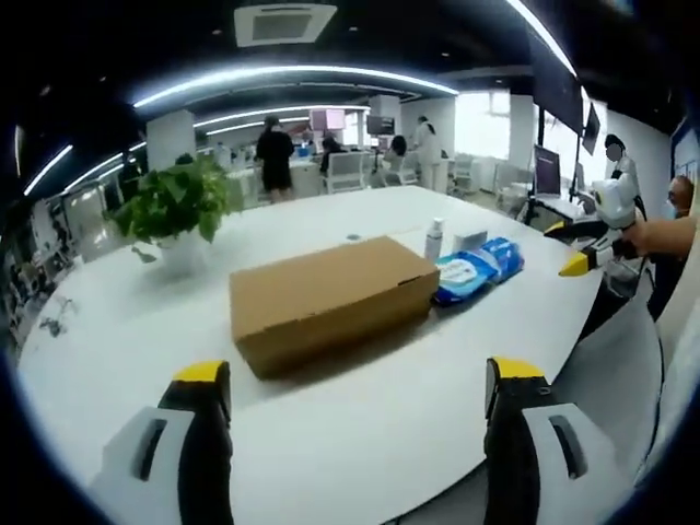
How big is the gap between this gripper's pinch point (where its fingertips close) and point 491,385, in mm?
77

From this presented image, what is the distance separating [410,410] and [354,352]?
0.387 feet

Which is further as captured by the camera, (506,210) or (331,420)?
(506,210)

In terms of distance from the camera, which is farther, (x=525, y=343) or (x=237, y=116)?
(x=237, y=116)

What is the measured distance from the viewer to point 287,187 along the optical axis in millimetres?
2743

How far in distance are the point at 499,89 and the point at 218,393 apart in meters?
5.918

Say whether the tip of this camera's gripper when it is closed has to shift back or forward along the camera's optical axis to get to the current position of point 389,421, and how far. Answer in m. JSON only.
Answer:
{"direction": "forward", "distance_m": 0.093}

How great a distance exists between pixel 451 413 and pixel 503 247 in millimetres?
399

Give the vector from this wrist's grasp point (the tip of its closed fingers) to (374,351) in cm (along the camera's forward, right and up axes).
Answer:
(19.0, 2.6, -8.0)

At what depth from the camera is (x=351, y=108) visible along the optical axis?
527.1cm

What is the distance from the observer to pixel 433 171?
3.687 metres

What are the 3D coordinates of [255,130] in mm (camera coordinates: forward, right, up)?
(4949, -2711, 3413)

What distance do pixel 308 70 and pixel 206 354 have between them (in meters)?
4.954

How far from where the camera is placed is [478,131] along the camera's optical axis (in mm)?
4238

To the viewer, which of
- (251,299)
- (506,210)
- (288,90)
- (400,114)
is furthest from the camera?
(400,114)

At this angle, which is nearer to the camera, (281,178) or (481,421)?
(481,421)

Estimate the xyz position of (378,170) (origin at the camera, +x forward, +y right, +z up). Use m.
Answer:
(3.767, 0.351, 1.559)

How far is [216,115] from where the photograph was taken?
426.9 cm

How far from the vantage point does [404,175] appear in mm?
3297

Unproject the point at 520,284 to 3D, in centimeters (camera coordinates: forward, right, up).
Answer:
(43.1, 36.7, -5.5)

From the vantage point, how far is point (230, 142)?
4.765m

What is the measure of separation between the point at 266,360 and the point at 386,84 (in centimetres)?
624.7

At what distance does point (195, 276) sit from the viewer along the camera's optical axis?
498mm

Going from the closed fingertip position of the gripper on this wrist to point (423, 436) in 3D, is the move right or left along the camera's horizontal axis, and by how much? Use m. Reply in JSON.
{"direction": "right", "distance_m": 0.075}

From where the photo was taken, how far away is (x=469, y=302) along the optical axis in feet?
1.308

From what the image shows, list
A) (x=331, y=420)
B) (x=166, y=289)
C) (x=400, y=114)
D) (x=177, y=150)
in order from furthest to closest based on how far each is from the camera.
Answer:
1. (x=400, y=114)
2. (x=177, y=150)
3. (x=166, y=289)
4. (x=331, y=420)

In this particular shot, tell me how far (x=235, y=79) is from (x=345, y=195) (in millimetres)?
4457
